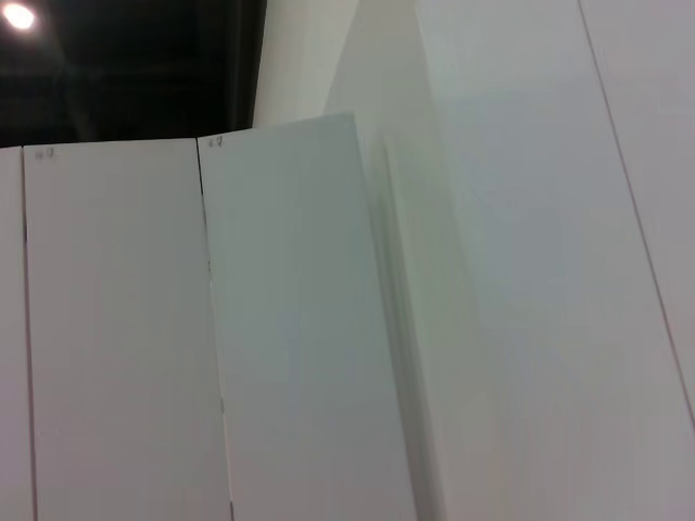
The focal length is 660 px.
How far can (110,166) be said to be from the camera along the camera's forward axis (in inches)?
56.26

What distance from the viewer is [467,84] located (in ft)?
2.924

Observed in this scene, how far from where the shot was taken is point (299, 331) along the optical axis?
1.306 m

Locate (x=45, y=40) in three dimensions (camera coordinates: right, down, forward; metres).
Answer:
(-1.977, -1.419, 4.237)

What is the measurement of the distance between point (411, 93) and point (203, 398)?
0.702 m

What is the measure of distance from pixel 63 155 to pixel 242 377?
62.6cm

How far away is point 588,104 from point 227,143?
95.6 centimetres

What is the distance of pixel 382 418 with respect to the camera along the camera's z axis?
4.058 ft

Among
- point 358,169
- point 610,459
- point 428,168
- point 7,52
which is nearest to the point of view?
point 610,459

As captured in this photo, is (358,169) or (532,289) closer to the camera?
(532,289)

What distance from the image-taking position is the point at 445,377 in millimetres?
1079

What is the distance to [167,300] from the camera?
4.424 ft

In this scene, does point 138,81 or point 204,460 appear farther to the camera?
point 138,81

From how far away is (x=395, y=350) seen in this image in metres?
1.332

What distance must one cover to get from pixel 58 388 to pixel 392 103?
83.9 cm

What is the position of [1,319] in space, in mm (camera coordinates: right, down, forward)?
(-695, 112, 1308)

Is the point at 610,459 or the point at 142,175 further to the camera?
the point at 142,175

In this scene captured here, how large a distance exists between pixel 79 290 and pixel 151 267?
14.5cm

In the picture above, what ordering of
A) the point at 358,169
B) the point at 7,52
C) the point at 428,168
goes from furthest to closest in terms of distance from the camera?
the point at 7,52 → the point at 358,169 → the point at 428,168

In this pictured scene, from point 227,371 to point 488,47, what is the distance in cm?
79.8

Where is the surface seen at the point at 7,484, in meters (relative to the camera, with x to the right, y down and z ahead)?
(-0.637, 0.407, 1.213)

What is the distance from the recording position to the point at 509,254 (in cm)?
82.1

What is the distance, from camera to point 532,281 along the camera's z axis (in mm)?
774
